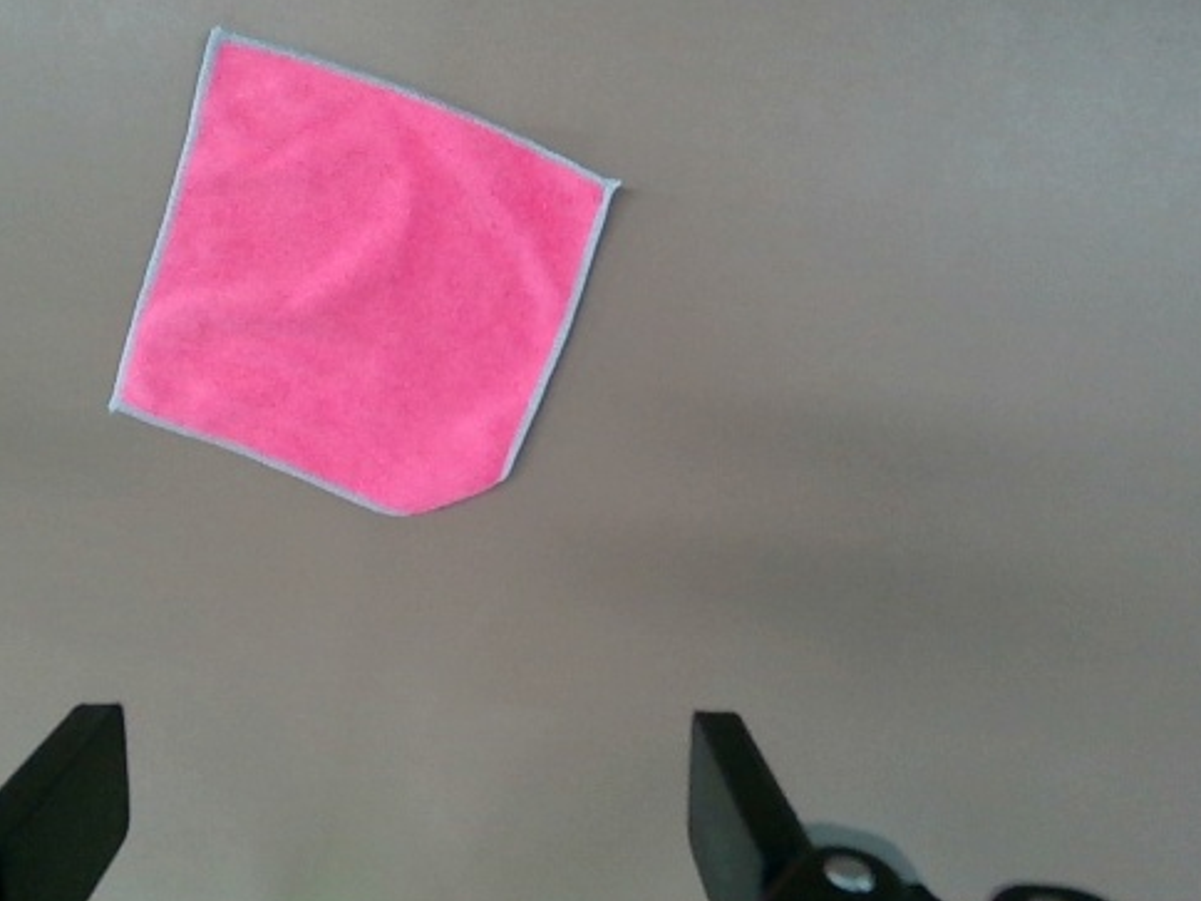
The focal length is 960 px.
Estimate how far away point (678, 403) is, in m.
0.57
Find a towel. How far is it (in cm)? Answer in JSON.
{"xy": [366, 276], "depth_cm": 55.4}
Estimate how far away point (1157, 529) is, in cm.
57.8
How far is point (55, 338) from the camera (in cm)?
56.8
